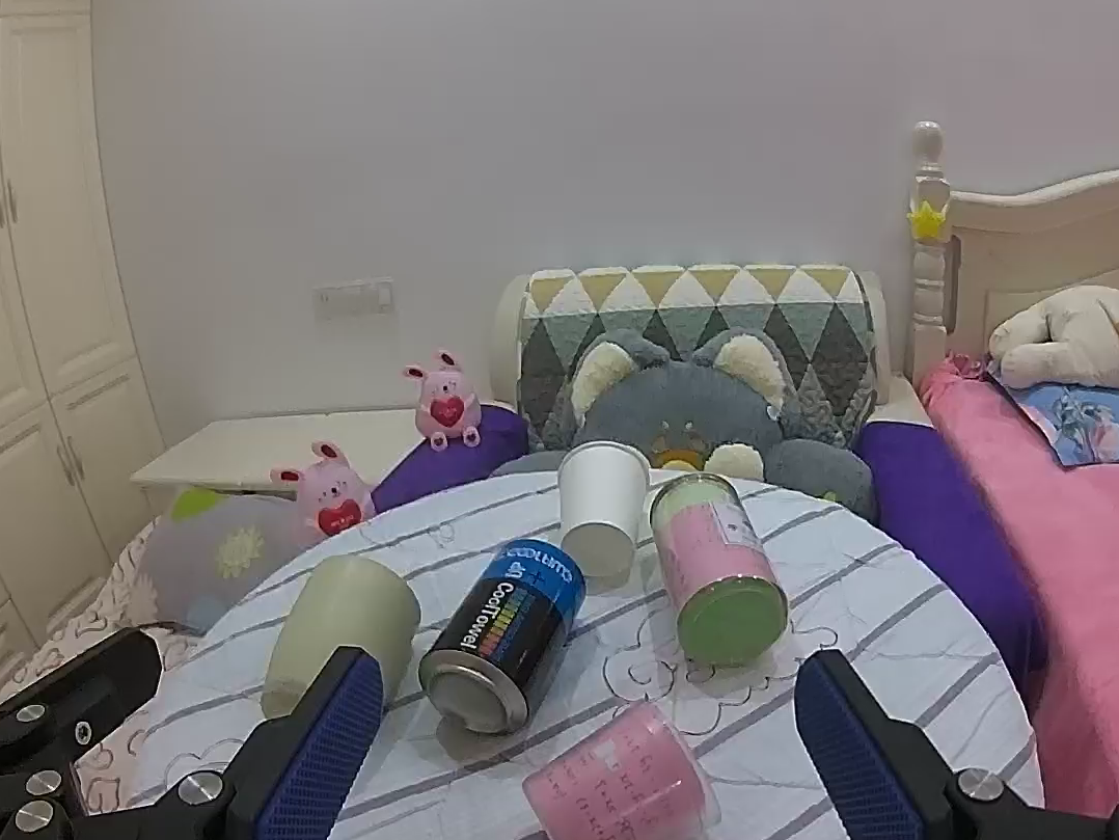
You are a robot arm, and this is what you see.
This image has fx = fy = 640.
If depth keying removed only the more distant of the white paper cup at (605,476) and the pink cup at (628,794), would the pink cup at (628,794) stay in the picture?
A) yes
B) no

A

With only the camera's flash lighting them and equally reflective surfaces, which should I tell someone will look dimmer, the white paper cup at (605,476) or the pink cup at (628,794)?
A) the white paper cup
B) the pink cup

A

